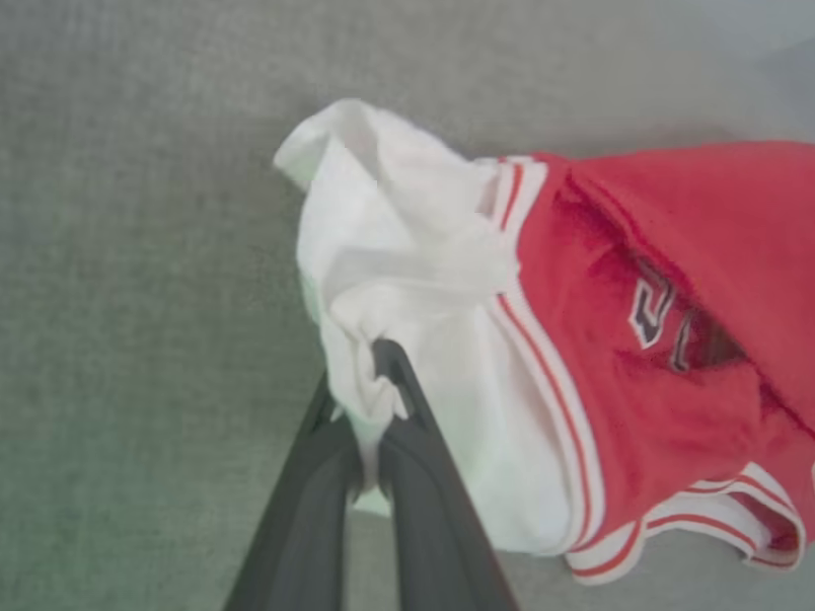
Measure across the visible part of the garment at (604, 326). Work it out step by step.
Real size ≈ 16.1 cm
Opposite edges: (581, 581), (621, 156)
Size in pixels = √((621 − 581)² + (581 − 156)²) = 427 px
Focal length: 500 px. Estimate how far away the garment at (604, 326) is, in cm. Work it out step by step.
Depth = focal length × real size ÷ size in pixels = 500 × 16.1 ÷ 427 = 18.9 cm
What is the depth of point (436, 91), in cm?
17.2
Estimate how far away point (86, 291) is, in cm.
11.2
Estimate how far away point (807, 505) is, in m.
0.26
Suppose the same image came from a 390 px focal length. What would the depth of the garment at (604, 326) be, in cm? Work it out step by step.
Depth = focal length × real size ÷ size in pixels = 390 × 16.1 ÷ 427 = 14.7 cm
